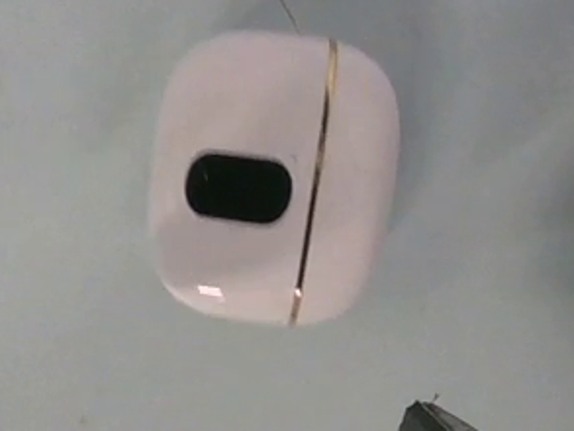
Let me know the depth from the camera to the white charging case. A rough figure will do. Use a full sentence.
The range from the camera to the white charging case is 149 millimeters.
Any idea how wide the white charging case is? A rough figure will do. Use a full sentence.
The estimated width of the white charging case is 44 millimeters.
